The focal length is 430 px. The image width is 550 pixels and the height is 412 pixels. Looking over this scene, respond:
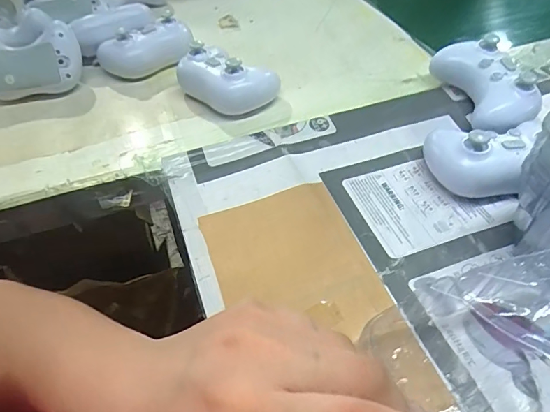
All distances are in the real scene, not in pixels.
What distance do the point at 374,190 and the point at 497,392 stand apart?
180 millimetres

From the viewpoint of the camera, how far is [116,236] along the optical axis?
1.207 metres

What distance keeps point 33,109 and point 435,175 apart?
0.424 meters

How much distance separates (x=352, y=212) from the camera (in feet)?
1.192

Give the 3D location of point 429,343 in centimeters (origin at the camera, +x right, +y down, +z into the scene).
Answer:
(9.8, 8.7, 27.6)

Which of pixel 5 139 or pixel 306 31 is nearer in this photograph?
pixel 5 139

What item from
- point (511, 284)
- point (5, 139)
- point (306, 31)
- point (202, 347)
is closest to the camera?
point (202, 347)

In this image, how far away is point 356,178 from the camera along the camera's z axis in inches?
15.28

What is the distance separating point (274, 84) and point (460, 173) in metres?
0.207

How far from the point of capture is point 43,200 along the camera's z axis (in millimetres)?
383

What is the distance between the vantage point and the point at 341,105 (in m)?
0.449

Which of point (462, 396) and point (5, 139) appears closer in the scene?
point (462, 396)

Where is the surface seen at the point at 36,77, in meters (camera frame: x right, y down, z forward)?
(-0.266, -0.144, 0.485)

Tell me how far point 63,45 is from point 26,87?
0.219ft

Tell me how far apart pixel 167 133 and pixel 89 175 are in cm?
8.6

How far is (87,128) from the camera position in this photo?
446mm

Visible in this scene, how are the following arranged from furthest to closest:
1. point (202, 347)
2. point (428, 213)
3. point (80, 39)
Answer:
1. point (80, 39)
2. point (428, 213)
3. point (202, 347)

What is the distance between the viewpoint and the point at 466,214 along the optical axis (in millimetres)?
360

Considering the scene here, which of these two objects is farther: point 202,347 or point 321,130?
point 321,130

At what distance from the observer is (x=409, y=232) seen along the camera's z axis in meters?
0.348

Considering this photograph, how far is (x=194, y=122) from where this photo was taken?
44.5 centimetres

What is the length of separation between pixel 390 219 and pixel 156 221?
46.98 inches

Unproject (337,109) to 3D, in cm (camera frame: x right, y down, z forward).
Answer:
(6.3, -9.8, 44.6)
